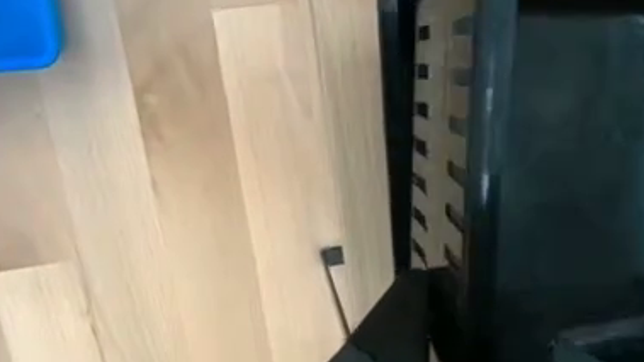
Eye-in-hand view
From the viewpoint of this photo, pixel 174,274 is 12.8 inches away.
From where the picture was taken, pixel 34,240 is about 12.5 inches away.
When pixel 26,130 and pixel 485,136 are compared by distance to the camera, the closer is pixel 485,136.
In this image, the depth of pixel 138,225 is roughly 12.6 inches.
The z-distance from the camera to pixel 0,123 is 12.1 inches.
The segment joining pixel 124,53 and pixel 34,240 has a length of 4.5 inches.
